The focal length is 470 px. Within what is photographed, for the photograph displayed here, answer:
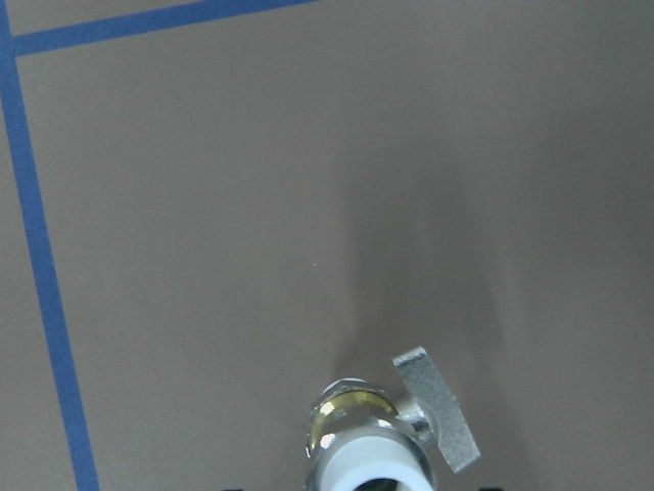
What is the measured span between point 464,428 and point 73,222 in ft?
0.639

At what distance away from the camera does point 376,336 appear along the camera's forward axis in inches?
9.03

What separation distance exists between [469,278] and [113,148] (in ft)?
0.596

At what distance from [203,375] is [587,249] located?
19.7 cm

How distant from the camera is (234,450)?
22.6 centimetres

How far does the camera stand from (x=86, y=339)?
0.223 m

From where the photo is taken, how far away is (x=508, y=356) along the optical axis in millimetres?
232

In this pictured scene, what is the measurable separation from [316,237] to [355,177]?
0.035 meters

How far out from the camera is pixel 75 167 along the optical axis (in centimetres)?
22.4

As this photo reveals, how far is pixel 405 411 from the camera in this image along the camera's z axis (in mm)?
181

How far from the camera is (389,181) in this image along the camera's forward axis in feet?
0.758

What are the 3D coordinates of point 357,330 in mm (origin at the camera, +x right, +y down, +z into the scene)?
(15, 40, 229)

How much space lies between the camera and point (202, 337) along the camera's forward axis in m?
0.226

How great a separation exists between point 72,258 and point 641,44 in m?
0.300

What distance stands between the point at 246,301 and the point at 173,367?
4.7 cm

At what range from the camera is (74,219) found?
0.223m

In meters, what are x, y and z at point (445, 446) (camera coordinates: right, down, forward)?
(0.045, 0.075, 0.180)

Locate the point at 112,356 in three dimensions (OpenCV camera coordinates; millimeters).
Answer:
(-101, 51, 223)
